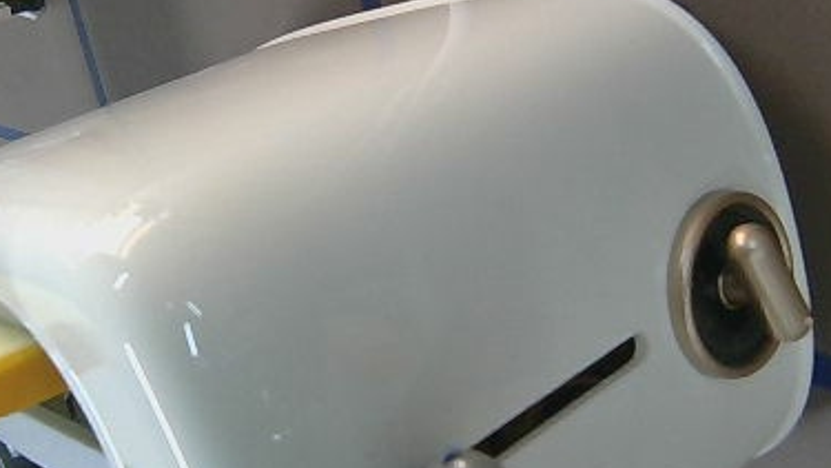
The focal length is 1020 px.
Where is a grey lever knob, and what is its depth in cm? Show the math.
Position in the image: (758, 278)
Endpoints: (724, 301), (791, 272)
Size in pixels = √((791 − 724)² + (301 − 272)²) = 73 px
True size ≈ 1.4 cm
Depth = focal length × true size ÷ size in pixels = 1020 × 1.4 ÷ 73 = 19.6 cm
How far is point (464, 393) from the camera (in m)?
0.176
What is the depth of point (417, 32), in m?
0.251
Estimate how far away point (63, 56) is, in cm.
56.0
